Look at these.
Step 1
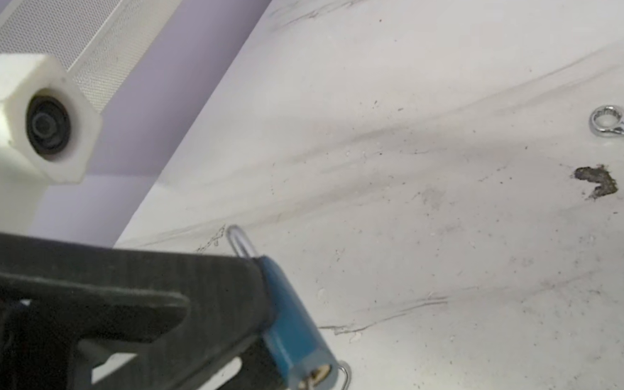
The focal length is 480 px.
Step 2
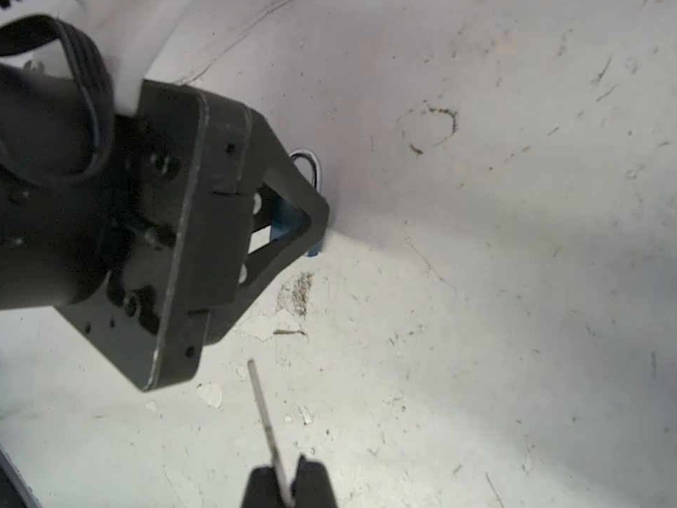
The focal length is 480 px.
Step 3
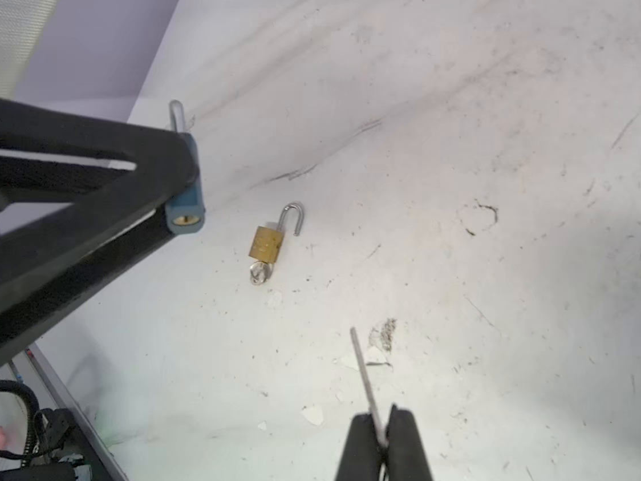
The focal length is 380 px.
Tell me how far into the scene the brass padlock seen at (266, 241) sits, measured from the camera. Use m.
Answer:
Roughly 0.313m.
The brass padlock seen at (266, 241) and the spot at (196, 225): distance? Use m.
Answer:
Roughly 0.173m.
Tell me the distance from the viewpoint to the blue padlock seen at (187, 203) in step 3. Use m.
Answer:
Roughly 0.131m.
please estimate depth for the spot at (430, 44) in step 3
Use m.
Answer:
Roughly 0.267m.
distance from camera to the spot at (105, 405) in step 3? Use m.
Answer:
Roughly 0.419m.
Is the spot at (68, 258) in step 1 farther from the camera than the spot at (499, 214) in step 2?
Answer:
No.
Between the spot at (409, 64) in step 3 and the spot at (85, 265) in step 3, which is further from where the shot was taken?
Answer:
The spot at (409, 64) in step 3.
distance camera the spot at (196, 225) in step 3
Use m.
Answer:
Roughly 0.140m.
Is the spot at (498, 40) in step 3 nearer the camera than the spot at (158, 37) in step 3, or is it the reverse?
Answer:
The spot at (498, 40) in step 3.
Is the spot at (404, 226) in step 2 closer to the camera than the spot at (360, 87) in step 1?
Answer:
Yes.
